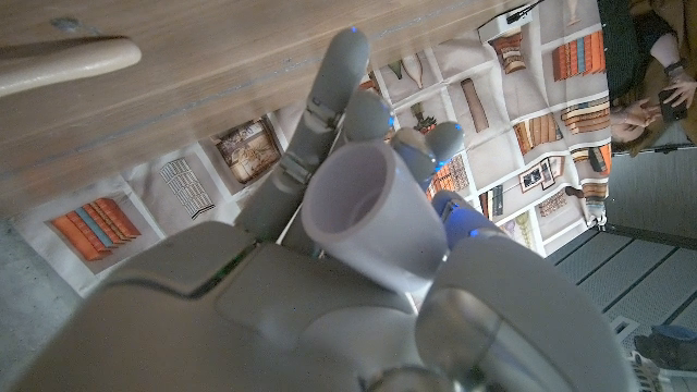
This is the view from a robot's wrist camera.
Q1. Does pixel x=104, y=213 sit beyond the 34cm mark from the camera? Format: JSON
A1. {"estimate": true}

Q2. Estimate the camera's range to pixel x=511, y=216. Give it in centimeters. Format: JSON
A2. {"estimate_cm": 88.8}

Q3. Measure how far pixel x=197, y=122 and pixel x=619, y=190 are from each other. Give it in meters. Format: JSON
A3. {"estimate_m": 2.511}

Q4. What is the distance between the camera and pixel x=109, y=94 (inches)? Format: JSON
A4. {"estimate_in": 9.3}

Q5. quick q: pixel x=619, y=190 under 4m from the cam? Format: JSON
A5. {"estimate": true}

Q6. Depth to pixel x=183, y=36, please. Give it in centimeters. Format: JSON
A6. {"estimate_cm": 20.4}

